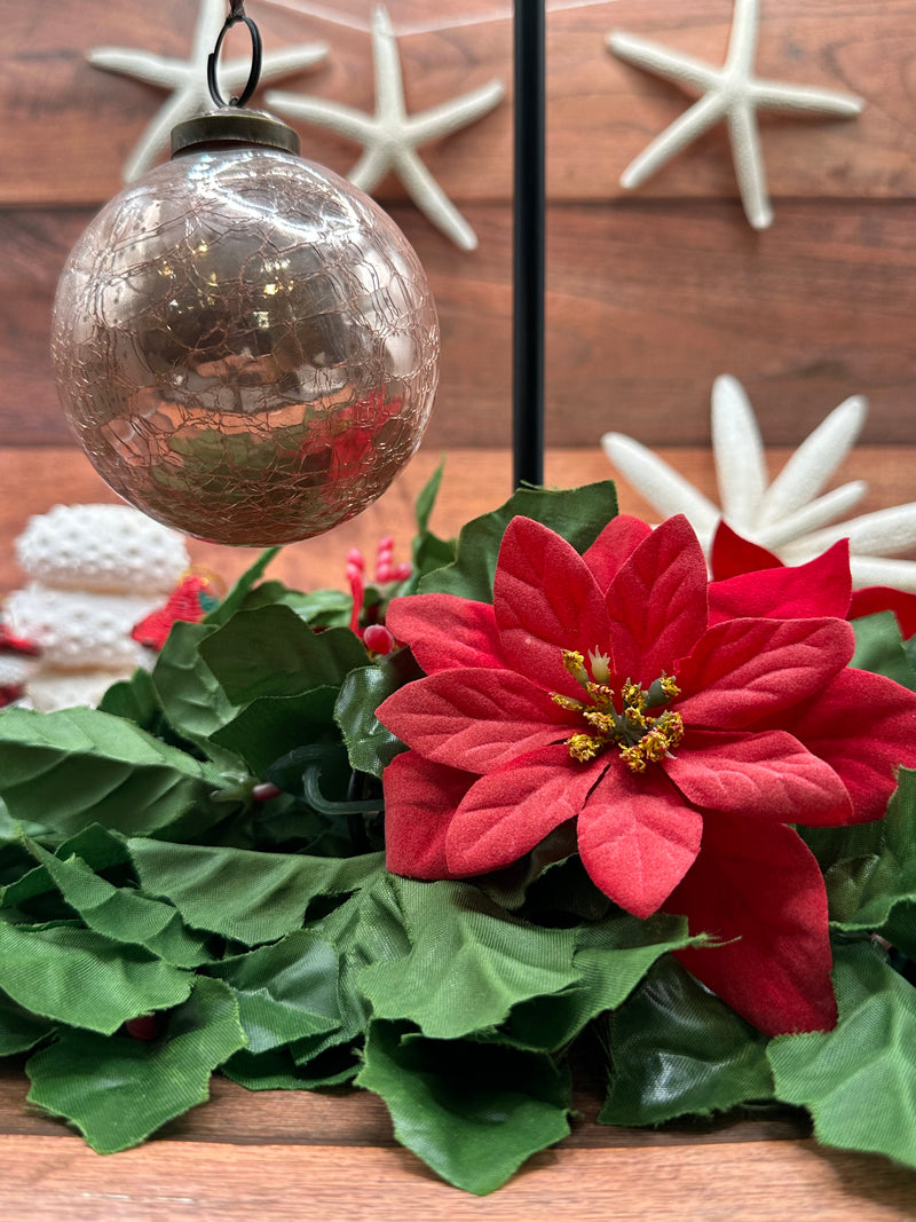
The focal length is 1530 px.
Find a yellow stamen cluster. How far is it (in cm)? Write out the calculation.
Pixel: (622, 722)
Edge pixels: (563, 667), (674, 748)
Apparent span = sqrt((674 - 563)^2 + (748 - 667)^2) = 137 px
Real span ≈ 2.9 cm
Distance from the camera = focal length * real span / apparent span = 1530 * 2.9 / 137 = 32.4 cm
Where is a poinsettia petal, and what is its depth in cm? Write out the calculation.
Pixel: (763, 924)
Edge pixels: (726, 817), (794, 1029)
Apparent span = sqrt((794 - 726)^2 + (1029 - 817)^2) = 223 px
Real span ≈ 4.4 cm
Distance from the camera = focal length * real span / apparent span = 1530 * 4.4 / 223 = 30.2 cm
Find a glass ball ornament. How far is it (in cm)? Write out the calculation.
Pixel: (245, 339)
Edge pixels: (205, 119), (282, 541)
Apparent span = sqrt((282 - 205)^2 + (541 - 119)^2) = 429 px
Real span ≈ 8.9 cm
Distance from the camera = focal length * real span / apparent span = 1530 * 8.9 / 429 = 31.7 cm
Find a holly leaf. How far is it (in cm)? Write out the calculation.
Pixel: (245, 885)
Edge pixels: (141, 880), (372, 880)
Apparent span = 372 - 141 = 231 px
Real span ≈ 5.1 cm
Distance from the camera = focal length * real span / apparent span = 1530 * 5.1 / 231 = 33.8 cm
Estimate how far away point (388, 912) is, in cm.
32.8
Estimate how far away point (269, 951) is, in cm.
32.2
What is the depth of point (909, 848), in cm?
30.4
